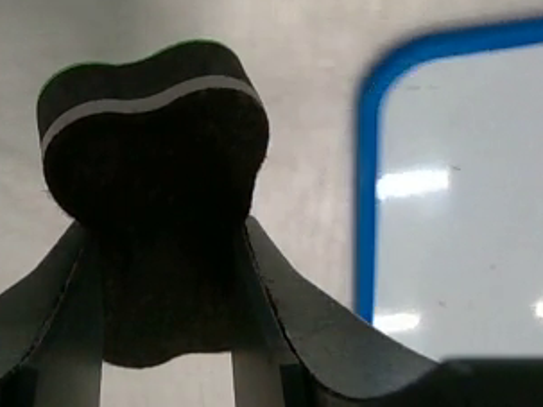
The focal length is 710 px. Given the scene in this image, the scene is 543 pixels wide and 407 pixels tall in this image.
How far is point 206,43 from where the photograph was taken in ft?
0.426

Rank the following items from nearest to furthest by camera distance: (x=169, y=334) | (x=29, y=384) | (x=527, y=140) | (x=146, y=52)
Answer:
(x=29, y=384) < (x=169, y=334) < (x=146, y=52) < (x=527, y=140)

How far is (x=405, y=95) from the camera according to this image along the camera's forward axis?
0.658ft

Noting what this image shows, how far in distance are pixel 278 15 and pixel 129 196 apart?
7.1 cm

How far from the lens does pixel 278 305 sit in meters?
0.095

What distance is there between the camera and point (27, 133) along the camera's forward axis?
0.186m

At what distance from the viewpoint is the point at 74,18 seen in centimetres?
16.6

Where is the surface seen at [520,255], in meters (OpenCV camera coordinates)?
(0.082, 0.017, 0.250)

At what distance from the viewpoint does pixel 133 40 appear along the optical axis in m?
0.172

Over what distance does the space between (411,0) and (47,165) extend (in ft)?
0.340

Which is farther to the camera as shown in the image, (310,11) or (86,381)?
(310,11)

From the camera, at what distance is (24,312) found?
0.088m

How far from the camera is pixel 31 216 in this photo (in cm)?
20.6

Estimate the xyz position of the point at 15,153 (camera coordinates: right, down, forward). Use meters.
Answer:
(-0.072, -0.014, 0.189)

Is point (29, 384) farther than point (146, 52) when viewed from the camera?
No

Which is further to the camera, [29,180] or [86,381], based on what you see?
[29,180]

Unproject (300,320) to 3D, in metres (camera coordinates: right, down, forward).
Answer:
(0.003, 0.014, 0.091)

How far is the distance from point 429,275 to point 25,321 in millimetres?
187

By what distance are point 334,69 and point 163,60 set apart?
7.2cm

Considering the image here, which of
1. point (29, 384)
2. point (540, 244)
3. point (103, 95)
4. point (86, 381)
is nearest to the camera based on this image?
point (29, 384)

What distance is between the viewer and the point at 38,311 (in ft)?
0.291
